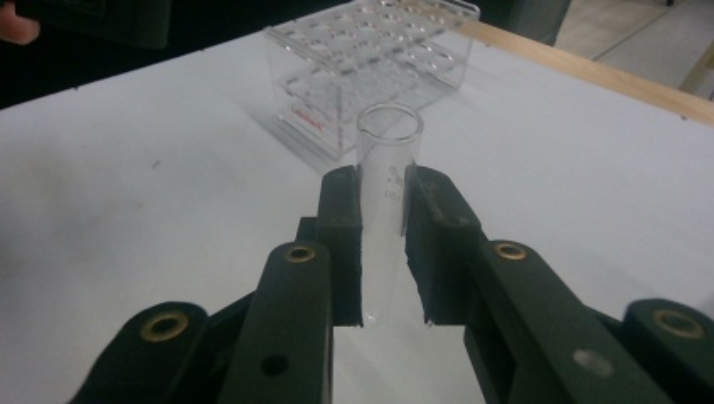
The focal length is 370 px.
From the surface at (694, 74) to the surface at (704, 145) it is 128.9 cm.
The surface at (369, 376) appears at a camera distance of 17.0 cm.
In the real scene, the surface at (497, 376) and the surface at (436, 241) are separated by 2.8 cm, point to point.
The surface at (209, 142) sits 28.5 cm from the camera.
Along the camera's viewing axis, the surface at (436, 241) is 7.9 cm out.
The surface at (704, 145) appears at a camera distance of 29.3 cm.
